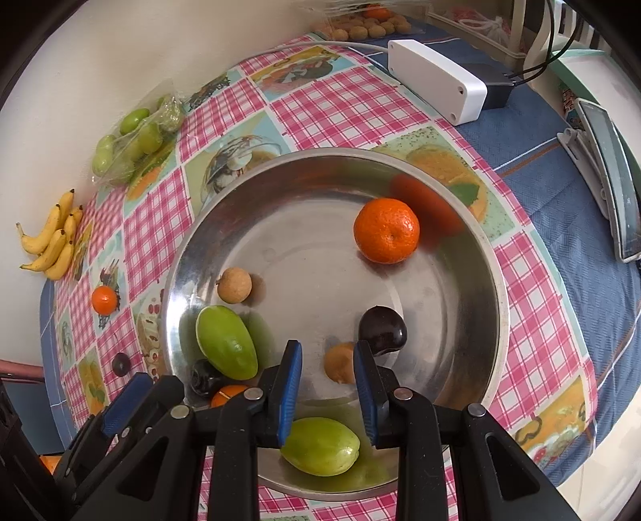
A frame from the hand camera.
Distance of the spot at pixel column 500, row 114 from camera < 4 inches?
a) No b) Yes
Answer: a
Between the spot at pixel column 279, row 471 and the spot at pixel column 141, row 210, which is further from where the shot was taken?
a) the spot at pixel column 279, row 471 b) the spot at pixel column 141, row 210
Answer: b
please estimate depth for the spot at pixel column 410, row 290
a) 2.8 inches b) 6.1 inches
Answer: b
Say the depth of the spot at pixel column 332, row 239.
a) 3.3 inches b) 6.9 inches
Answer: b
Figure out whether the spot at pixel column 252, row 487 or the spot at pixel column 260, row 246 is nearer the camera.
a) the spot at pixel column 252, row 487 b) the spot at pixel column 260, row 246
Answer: a
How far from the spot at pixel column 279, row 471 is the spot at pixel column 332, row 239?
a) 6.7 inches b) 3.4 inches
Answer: a
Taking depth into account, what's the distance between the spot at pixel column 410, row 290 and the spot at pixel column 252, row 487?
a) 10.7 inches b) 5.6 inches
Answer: b
